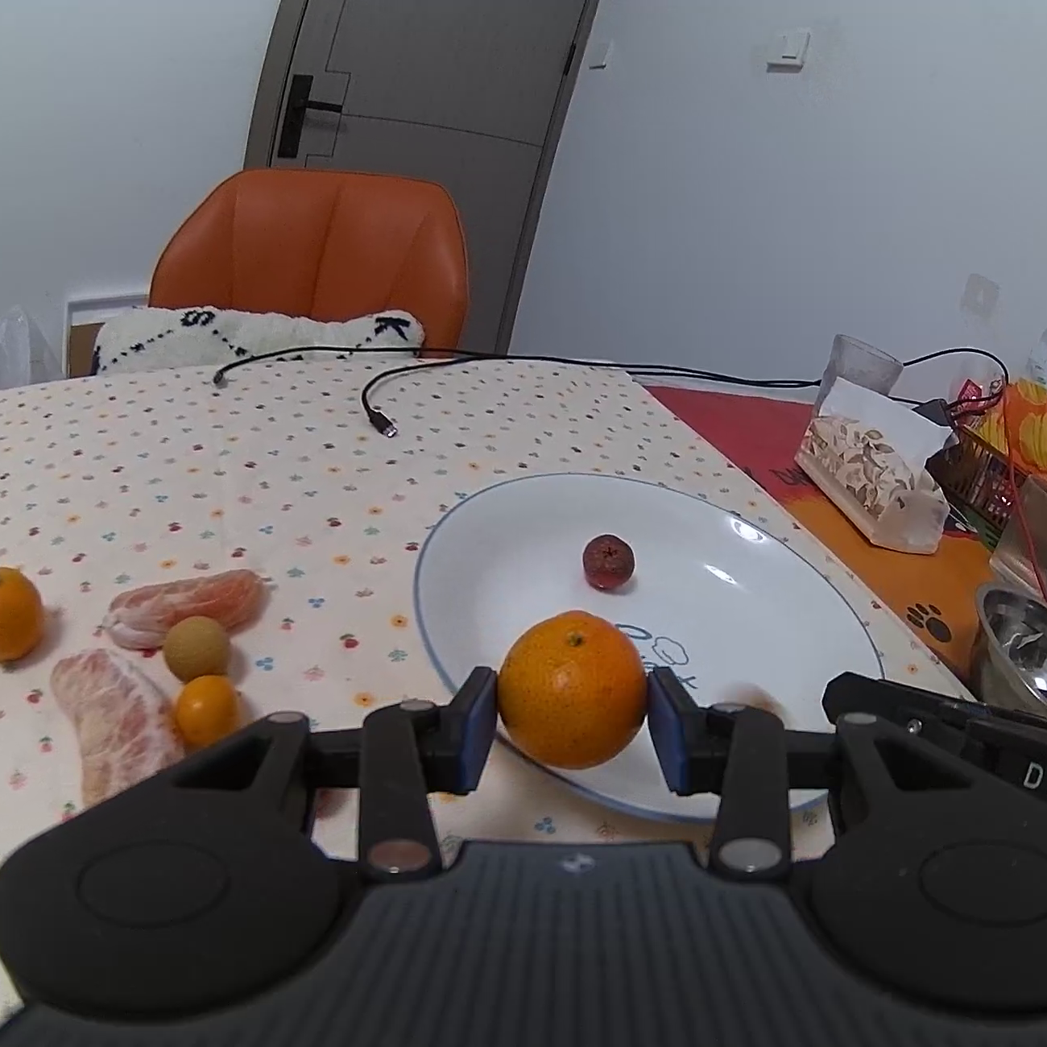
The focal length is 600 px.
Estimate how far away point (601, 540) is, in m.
0.289
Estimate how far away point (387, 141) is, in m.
1.297
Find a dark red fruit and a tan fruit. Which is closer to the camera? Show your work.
Dark red fruit: at (609, 560), depth: about 28.5 cm
Tan fruit: at (195, 647), depth: about 18.2 cm
Compare the depths: 18.2 < 28.5
Answer: tan fruit
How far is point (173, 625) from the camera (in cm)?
19.1
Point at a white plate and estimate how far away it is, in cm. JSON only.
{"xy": [791, 581], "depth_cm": 29.7}
